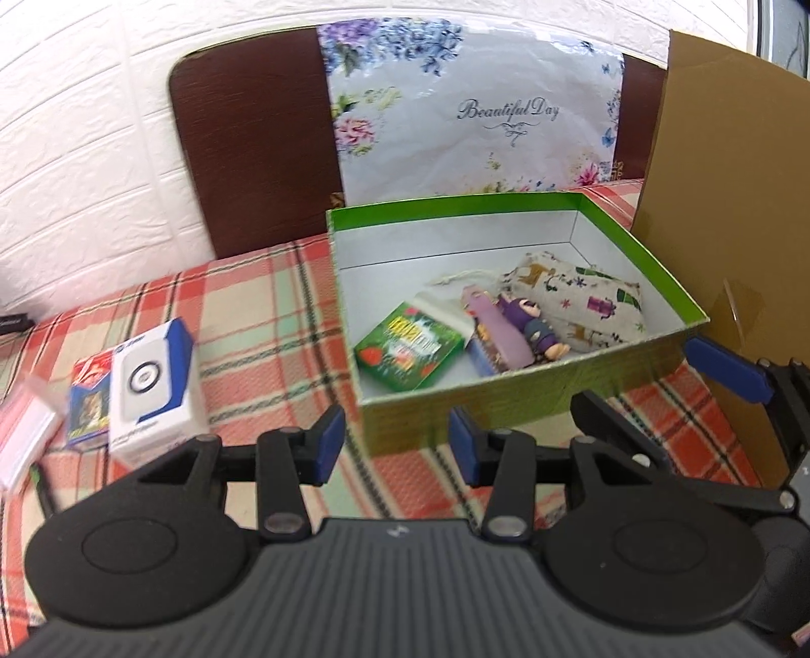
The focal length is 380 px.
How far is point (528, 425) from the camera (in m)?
0.243
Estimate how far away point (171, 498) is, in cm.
6.0
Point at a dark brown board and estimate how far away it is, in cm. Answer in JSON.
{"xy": [253, 152], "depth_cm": 35.5}
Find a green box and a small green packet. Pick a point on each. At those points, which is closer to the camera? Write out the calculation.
Green box: pixel (532, 390), depth ≈ 21.0 cm
Small green packet: pixel (409, 350), depth ≈ 26.3 cm
Depths: 21.0 < 26.3
Closer: green box
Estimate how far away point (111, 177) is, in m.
0.312
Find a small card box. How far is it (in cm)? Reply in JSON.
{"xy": [89, 403], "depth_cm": 23.5}
